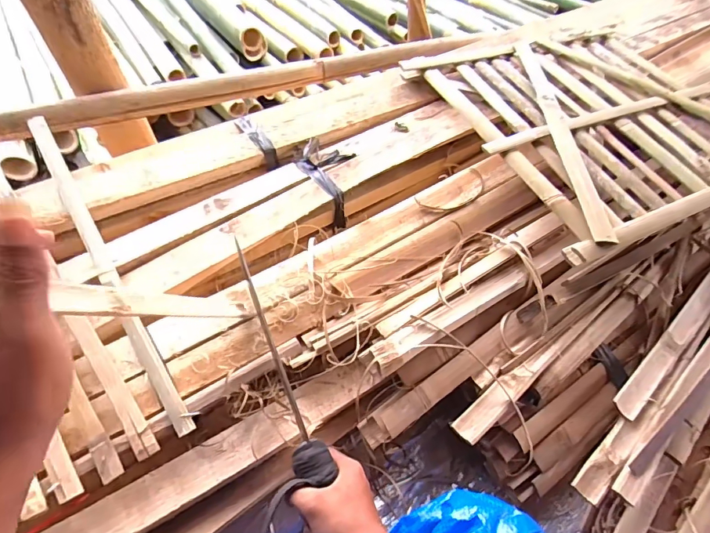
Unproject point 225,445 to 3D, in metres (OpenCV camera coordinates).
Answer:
(-0.146, 0.204, 0.502)

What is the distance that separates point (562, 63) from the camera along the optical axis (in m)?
0.815

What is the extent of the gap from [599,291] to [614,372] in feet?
0.370

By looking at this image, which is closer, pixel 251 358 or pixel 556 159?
pixel 251 358

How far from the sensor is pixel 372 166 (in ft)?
2.204

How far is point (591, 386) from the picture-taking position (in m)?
0.555

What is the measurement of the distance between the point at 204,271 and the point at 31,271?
1.197ft

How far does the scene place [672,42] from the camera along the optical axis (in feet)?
2.963

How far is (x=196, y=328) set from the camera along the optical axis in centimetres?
54.7

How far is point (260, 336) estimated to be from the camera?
54.0cm

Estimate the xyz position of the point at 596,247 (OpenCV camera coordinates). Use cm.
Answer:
(31.0, -2.4, 53.2)

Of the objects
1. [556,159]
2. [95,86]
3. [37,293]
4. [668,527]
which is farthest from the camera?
[95,86]

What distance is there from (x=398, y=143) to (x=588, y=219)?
308 millimetres

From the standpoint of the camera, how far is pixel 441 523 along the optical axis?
1.369 ft

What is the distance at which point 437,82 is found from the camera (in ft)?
2.494

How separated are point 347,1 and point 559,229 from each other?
1.558 m

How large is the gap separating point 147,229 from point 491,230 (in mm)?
472

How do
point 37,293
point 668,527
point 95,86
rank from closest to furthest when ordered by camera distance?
1. point 37,293
2. point 668,527
3. point 95,86

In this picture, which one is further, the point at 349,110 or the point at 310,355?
the point at 349,110

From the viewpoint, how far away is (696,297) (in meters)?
0.581

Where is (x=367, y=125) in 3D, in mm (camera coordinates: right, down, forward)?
(24, -235, 738)

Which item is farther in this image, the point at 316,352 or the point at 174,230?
the point at 174,230

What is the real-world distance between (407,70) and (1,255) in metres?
0.705
